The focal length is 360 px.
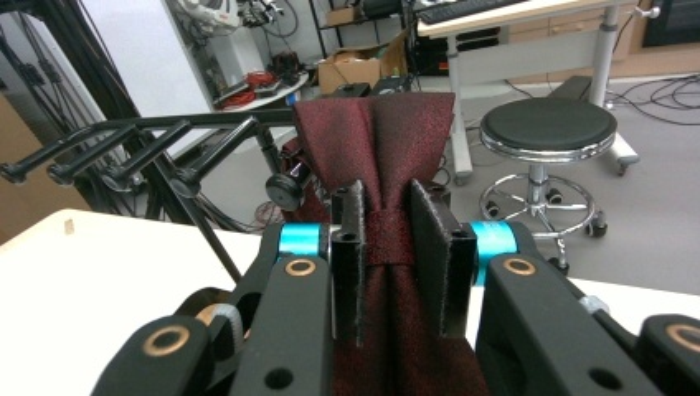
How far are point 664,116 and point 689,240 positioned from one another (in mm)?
842

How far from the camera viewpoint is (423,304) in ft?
0.309

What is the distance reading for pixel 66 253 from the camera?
0.486 meters

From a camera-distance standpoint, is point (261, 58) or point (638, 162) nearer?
point (638, 162)

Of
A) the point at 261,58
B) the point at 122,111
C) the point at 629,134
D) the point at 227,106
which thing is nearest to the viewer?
the point at 122,111

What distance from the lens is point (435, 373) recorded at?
0.090 metres

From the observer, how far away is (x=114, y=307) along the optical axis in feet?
1.214

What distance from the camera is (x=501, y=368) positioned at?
0.069m

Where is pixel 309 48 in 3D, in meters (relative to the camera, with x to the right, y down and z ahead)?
(-0.346, -1.288, 3.099)

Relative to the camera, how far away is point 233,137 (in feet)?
0.505

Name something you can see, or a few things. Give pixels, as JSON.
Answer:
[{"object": "dark red bow tie", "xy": [388, 149]}]

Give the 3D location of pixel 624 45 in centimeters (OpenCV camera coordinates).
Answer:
(146.1, -80.8, 189.0)

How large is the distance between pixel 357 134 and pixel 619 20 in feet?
5.632

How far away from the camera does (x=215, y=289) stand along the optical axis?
31.1cm

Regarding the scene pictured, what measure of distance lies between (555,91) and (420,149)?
2.082 meters

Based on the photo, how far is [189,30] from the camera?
2.555m

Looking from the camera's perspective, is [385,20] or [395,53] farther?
[385,20]

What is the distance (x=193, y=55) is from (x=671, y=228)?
9.644 feet
